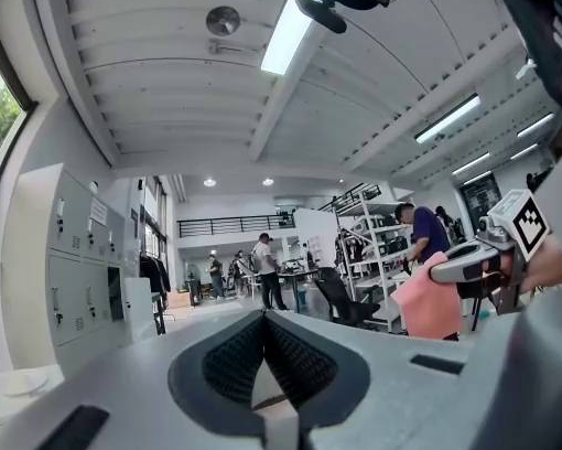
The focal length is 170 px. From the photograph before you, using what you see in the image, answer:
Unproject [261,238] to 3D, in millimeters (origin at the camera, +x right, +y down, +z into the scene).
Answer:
(-379, 273, 3254)

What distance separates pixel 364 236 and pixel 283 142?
1.806 meters

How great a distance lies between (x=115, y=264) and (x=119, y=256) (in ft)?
0.394

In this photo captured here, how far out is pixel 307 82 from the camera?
142.0 centimetres

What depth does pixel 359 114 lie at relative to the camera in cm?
195.0

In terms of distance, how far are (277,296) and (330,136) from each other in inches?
111.16

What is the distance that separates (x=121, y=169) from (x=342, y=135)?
3.118 m

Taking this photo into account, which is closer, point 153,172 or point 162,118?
point 162,118

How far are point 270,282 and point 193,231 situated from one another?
3867 mm

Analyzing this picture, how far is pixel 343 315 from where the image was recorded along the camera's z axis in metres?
1.797

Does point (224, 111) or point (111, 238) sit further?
point (224, 111)

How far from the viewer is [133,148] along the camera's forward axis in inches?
59.97

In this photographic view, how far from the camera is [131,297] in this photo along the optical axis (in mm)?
1022

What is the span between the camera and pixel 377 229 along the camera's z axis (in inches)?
88.27

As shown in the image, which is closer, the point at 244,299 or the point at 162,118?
the point at 162,118

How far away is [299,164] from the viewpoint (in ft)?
8.739

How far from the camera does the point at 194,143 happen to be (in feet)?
6.136

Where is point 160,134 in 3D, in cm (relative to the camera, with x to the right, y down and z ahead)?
(-138.1, -109.9, 151.3)

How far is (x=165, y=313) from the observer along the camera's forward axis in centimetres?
338.2

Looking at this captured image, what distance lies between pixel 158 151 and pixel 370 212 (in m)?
3.358

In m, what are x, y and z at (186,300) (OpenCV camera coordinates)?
(-2.823, 2.311, 4.253)

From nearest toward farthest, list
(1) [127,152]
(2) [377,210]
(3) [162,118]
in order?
(3) [162,118] → (1) [127,152] → (2) [377,210]

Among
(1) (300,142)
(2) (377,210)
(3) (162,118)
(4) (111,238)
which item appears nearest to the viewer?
(4) (111,238)
